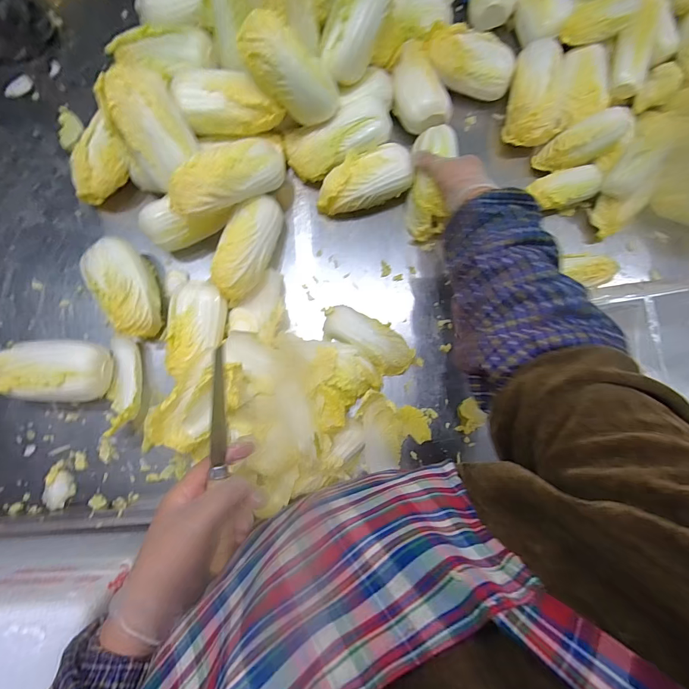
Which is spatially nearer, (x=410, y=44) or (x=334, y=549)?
(x=334, y=549)

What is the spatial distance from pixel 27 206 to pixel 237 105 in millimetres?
374

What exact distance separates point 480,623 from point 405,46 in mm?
670

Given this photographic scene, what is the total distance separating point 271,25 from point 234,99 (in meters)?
0.091

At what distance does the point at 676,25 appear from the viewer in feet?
1.737

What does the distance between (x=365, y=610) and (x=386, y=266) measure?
1.456 feet

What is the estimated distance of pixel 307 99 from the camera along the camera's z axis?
18.27 inches

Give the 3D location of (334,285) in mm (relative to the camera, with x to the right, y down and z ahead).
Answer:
(-15, -88, 532)

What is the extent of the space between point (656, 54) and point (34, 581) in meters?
1.031

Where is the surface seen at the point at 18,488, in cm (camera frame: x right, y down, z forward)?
(-43.1, 19.1, 47.5)

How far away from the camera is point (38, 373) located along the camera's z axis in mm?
441

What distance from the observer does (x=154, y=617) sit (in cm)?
26.9

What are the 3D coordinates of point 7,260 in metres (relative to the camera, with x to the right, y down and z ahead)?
(-0.504, -0.126, 0.537)

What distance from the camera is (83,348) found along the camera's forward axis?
460 mm

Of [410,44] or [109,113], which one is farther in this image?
[410,44]

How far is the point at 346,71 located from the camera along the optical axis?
1.578 feet

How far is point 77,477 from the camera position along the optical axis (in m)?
0.479

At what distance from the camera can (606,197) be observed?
53.0 centimetres

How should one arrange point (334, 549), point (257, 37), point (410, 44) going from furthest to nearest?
point (410, 44) > point (257, 37) > point (334, 549)

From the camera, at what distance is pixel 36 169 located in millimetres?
563

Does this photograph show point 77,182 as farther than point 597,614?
Yes

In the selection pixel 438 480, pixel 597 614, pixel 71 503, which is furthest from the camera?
pixel 71 503

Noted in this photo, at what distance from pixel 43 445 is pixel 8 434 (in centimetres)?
5.2
